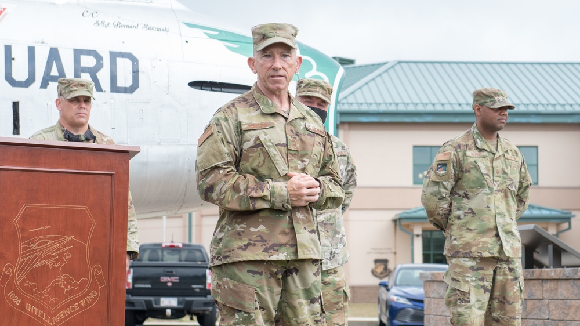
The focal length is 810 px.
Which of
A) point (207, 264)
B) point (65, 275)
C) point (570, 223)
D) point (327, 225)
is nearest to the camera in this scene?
point (65, 275)

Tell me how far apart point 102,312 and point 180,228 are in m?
31.8

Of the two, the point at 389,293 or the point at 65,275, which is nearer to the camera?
the point at 65,275

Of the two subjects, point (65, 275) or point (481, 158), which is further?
point (481, 158)

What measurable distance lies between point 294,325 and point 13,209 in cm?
143

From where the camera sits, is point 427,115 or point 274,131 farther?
point 427,115

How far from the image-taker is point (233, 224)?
388 cm

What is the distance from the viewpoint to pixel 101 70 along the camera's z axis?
7250 mm

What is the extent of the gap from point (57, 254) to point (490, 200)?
371 centimetres

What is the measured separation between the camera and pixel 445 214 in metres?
6.57

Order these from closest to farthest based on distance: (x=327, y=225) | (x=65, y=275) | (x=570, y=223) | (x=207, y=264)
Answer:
1. (x=65, y=275)
2. (x=327, y=225)
3. (x=207, y=264)
4. (x=570, y=223)

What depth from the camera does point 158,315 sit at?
48.0 feet

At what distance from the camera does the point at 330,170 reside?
4.12m

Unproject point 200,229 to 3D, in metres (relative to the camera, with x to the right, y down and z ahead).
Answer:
(-3.82, 2.88, 34.66)

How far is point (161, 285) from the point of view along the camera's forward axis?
47.6 ft

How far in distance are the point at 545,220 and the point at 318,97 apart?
2550cm

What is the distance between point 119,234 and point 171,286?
1074cm

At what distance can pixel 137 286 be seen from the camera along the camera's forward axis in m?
14.5

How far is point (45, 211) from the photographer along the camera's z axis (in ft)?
12.6

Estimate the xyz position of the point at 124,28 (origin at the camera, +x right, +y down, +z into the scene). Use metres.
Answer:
(-1.55, -1.26, 7.55)

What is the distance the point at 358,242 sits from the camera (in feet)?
100

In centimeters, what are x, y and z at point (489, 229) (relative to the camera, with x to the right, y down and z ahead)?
(156, 52, 630)

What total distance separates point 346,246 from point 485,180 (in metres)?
1.25
